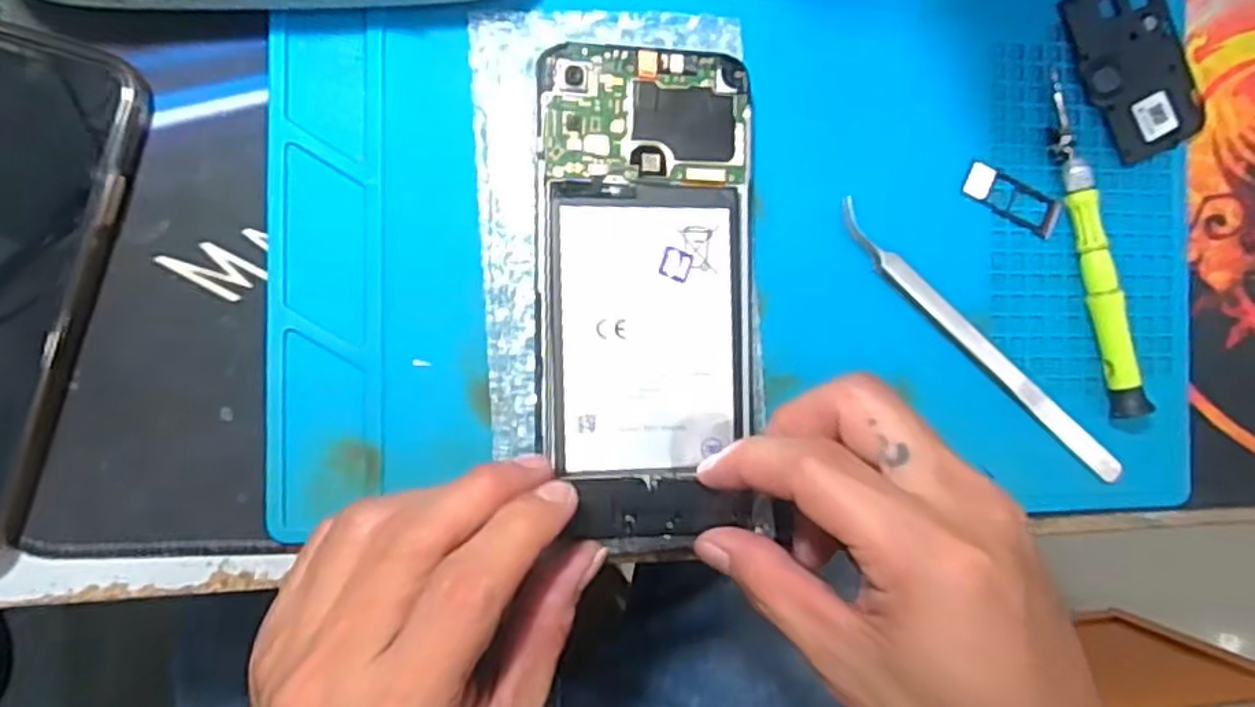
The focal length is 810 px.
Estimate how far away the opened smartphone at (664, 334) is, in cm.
27.1
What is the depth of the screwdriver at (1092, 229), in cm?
30.4
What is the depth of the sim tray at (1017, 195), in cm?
30.5
